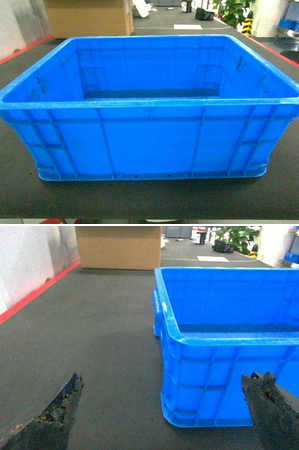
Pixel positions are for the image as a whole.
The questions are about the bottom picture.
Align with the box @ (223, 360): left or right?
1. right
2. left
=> 1
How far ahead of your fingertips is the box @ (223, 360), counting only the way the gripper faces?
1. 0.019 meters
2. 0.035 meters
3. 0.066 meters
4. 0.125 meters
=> 4
